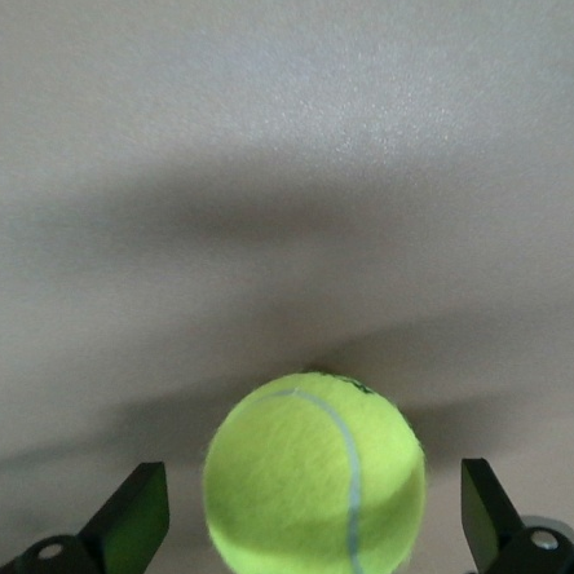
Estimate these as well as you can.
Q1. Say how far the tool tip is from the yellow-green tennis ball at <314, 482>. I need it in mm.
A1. 36

